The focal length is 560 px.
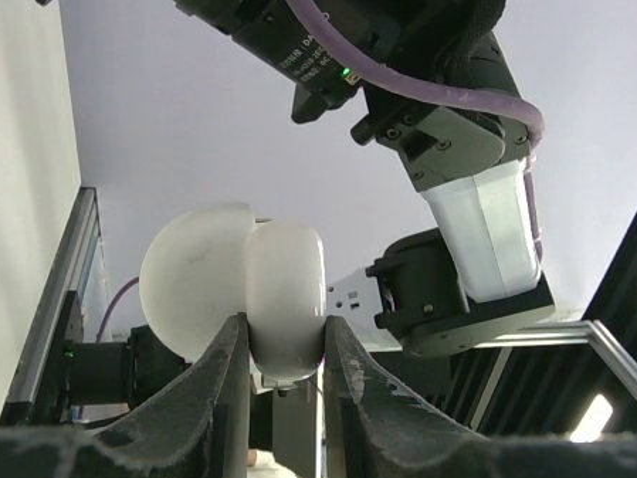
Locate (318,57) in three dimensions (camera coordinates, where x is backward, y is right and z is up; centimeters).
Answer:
(-20.6, 0.0, 6.7)

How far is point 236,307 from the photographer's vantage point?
0.505 ft

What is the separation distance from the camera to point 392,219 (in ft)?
2.960

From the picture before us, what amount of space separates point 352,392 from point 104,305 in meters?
0.819

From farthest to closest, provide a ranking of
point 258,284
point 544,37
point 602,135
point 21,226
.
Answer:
1. point 602,135
2. point 544,37
3. point 21,226
4. point 258,284

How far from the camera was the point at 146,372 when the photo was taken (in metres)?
0.524

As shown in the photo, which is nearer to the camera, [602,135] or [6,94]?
[6,94]

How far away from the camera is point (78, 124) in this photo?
71.2 cm

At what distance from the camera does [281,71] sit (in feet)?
0.704

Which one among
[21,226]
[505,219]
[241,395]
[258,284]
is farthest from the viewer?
[21,226]

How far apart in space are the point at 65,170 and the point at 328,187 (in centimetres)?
37.8

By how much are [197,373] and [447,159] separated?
0.585 ft

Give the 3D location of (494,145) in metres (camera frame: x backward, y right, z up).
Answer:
(-0.241, 0.075, 0.040)

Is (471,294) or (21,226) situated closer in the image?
(471,294)

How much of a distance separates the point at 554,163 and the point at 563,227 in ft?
0.460

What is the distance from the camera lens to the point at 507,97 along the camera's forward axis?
0.749ft

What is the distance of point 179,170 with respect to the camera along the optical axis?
0.780 m

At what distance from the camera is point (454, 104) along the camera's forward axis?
213 millimetres

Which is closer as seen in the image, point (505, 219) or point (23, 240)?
point (505, 219)

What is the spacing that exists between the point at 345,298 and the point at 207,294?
334 mm

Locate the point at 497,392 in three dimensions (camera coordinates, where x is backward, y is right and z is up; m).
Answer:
(-3.362, 1.077, -0.926)

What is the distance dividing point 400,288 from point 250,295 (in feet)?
1.101

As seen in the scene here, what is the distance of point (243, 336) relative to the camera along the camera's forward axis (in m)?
0.122
